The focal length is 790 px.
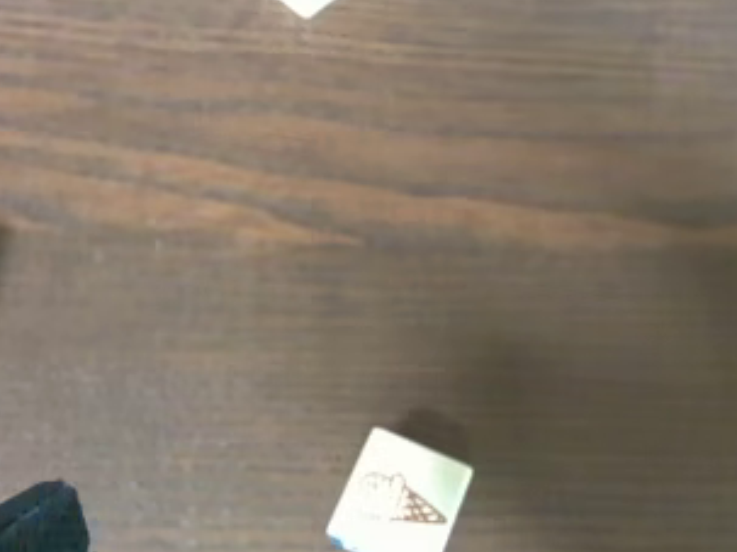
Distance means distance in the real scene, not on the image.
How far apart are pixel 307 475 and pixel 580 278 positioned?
0.365ft

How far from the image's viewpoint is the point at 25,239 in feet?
0.902

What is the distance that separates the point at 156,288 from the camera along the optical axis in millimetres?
268

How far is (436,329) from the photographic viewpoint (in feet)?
0.855

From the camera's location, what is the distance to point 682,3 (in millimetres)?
318

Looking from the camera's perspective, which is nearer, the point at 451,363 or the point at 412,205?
the point at 451,363

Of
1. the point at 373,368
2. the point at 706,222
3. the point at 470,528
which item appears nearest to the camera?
the point at 470,528

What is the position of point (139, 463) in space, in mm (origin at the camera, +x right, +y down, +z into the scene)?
(-67, 56, 245)

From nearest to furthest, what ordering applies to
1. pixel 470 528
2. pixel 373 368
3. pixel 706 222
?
pixel 470 528 < pixel 373 368 < pixel 706 222

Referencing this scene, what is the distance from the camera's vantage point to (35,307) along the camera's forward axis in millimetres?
265

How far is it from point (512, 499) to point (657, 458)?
0.049 meters

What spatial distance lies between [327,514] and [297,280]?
2.99 inches

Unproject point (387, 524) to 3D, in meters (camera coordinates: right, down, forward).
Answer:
(0.006, 0.065, 0.208)

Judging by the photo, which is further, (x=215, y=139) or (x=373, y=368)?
(x=215, y=139)

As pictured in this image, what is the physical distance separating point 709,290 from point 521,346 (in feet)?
0.233

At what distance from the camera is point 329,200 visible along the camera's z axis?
0.920ft

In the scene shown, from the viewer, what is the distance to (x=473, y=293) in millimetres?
266

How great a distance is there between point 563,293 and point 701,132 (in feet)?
0.299

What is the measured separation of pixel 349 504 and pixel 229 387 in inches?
2.48

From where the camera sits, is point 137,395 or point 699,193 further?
point 699,193

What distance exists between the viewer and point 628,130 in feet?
0.958

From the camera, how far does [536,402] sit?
25.0 centimetres

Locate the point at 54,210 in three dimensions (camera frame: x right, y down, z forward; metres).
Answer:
(-0.105, -0.022, 0.279)
